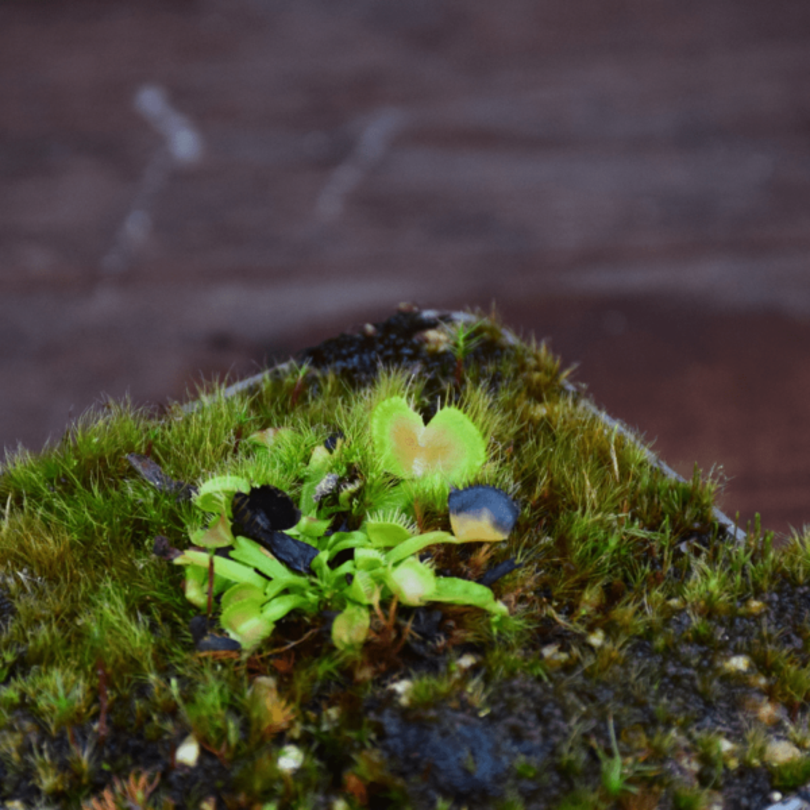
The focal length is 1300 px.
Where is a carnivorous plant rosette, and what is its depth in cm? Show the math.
Pixel: (313, 551)
Edge pixels: (186, 589), (497, 489)
Size in the image = sqrt((497 - 186)^2 + (589 - 489)^2) = 327 px
Physical size ≈ 5.0 cm
Distance from the camera = focal length * physical size / size in the image = 1300 * 5.0 / 327 = 19.9 cm
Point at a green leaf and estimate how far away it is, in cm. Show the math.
Pixel: (427, 442)
Edge pixels: (371, 427), (485, 458)
Size in the image = sqrt((485 - 371)^2 + (458 - 427)^2) = 118 px
Physical size ≈ 2.0 cm
Distance from the camera = focal length * physical size / size in the image = 1300 * 2.0 / 118 = 22.0 cm
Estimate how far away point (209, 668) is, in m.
0.190
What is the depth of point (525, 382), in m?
0.260
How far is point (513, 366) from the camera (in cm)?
26.3
